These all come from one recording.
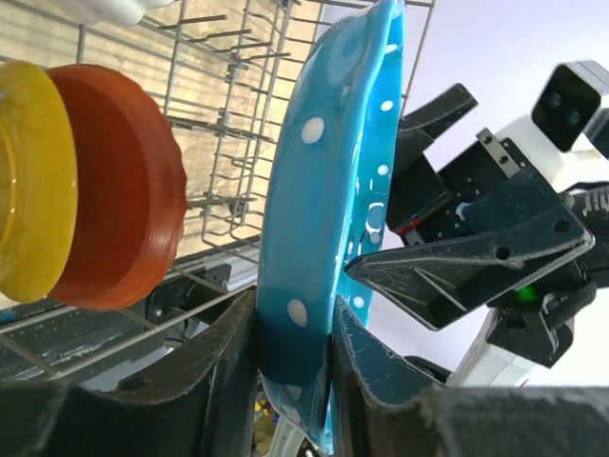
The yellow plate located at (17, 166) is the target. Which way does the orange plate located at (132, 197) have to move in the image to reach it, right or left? Left.
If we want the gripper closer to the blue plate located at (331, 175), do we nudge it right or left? Right.
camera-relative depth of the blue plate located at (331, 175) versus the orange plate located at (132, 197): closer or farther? Closer.
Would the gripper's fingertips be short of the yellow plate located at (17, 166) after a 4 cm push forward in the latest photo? Yes.
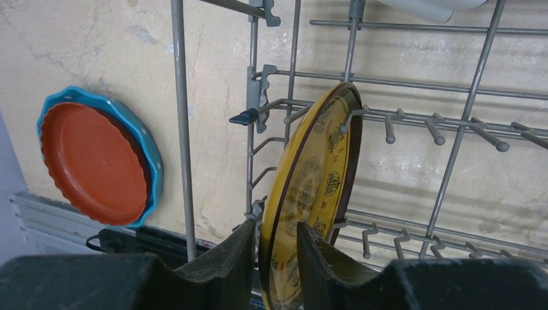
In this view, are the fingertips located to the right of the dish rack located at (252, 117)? Yes.
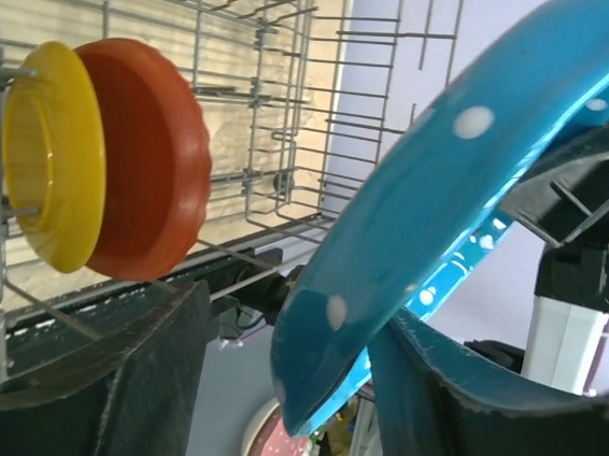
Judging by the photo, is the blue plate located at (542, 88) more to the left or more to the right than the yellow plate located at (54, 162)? Right.
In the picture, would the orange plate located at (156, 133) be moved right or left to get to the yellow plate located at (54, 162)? Left.
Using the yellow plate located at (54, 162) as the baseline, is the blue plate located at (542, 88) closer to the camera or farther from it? Closer.
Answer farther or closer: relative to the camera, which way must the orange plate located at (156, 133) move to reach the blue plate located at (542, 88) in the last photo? Closer.
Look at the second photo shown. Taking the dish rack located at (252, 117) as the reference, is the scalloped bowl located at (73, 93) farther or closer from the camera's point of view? Farther.
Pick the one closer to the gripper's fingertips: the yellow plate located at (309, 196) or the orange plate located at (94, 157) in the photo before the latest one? The yellow plate.
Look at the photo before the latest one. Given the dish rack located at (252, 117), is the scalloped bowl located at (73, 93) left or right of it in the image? Left.
